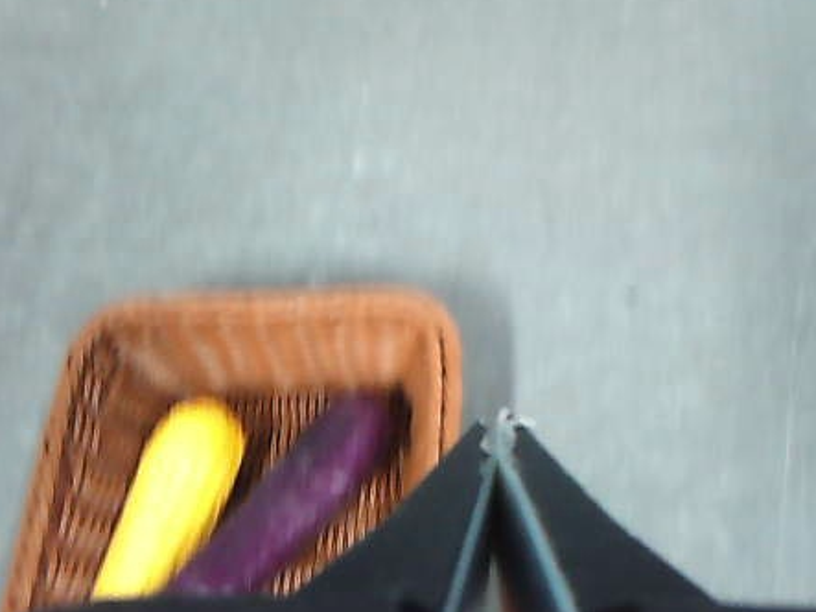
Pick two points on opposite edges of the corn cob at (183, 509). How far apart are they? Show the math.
Real span ≈ 4.5 cm
Edge pixels: (129, 489), (216, 522)
Apparent span = √((216 - 129)² + (522 - 489)²) = 93 px
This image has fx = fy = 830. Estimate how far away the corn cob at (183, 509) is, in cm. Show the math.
Depth = focal length × real span / apparent span = 830 × 4.5 / 93 = 40.2 cm
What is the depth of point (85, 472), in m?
0.388
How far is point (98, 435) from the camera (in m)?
0.396
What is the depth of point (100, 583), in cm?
36.7
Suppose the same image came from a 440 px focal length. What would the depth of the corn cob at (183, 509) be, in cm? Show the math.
Depth = focal length × real span / apparent span = 440 × 4.5 / 93 = 21.3 cm
